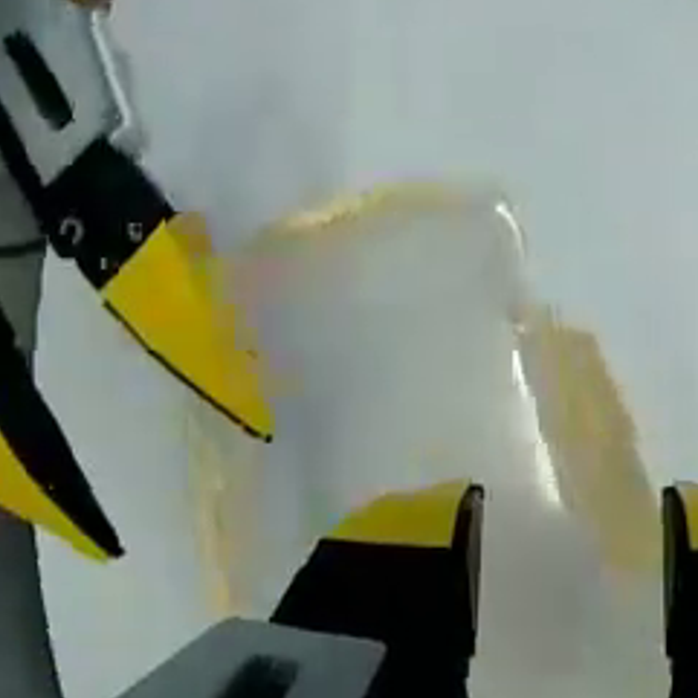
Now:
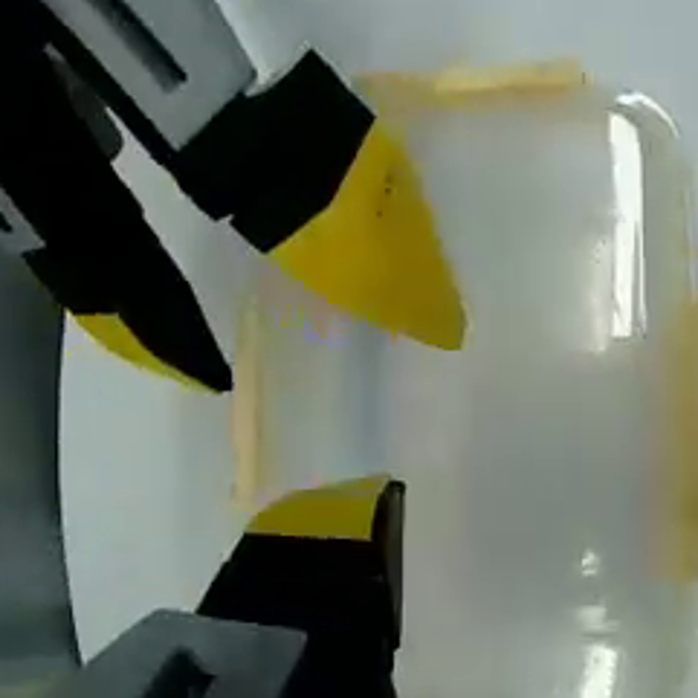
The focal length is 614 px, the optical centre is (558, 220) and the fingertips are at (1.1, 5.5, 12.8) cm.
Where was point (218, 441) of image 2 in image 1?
[192, 592]
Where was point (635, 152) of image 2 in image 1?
[491, 251]
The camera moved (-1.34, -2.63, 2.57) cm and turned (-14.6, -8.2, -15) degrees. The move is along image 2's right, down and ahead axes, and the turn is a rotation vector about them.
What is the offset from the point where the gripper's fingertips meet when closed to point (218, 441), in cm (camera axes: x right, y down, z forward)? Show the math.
Match in image 1: (192, 592)
Lens distortion: too large to triangulate
Estimated depth ≈ 19.9 cm
Right of the camera ≈ -13.1 cm
Down from the camera ≈ 8.5 cm
From the fingertips = (right, down, depth) - fingertips = (-13.1, 8.5, 19.9) - (1.1, 5.5, 12.8) = (-14.2, 3.0, 7.1) cm
Between the fingers? no
